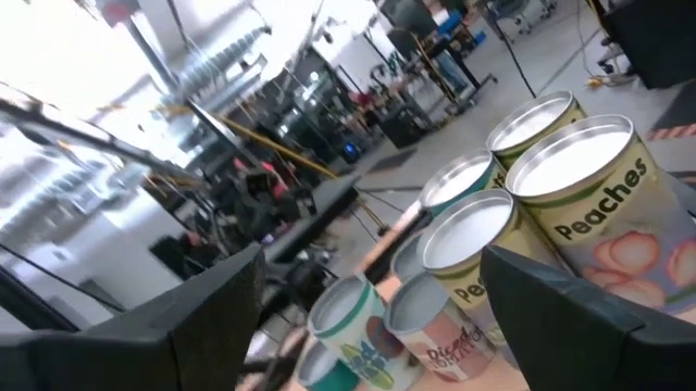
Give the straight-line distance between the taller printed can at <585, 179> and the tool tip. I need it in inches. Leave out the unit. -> 5.0
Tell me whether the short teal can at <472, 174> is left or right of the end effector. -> right
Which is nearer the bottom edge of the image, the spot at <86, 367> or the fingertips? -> the spot at <86, 367>
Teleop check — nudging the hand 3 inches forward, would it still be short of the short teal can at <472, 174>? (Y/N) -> Y
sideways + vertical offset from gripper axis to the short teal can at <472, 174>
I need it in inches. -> right: 3.5 / down: 0.9
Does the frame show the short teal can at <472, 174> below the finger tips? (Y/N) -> N
